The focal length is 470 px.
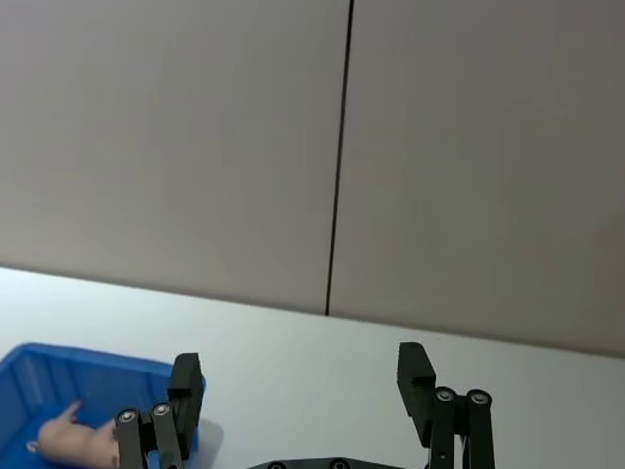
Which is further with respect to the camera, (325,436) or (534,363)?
(534,363)

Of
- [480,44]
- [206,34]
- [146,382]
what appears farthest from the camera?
[206,34]

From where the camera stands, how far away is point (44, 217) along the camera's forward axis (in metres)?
0.586

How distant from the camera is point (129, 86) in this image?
49.2 centimetres

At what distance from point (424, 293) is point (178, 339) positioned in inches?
11.35

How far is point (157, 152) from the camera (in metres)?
0.522

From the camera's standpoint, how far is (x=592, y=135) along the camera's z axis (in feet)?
1.457

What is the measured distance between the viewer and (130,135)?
0.518 m

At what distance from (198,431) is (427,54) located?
0.401 meters

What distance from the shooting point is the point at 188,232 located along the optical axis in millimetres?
565

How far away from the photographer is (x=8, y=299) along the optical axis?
0.568 meters

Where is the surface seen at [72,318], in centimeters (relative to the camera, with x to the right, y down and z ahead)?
(-28.8, 10.1, 54.6)

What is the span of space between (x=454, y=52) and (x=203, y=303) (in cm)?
39.4

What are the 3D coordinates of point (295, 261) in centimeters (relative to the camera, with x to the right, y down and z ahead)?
(-2.0, 3.2, 56.0)

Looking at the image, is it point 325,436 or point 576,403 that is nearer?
point 325,436

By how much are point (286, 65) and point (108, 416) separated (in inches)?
14.69

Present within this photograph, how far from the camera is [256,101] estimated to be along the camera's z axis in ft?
1.574

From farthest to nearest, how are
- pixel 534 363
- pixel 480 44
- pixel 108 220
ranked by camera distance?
pixel 108 220, pixel 534 363, pixel 480 44

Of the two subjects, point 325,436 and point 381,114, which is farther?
point 381,114

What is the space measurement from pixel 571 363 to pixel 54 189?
64.0 cm

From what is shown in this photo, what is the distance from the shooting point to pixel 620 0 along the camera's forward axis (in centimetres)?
39.4

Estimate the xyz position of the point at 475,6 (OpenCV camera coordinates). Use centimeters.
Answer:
(13.9, -19.5, 41.3)

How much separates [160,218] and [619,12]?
0.490 meters
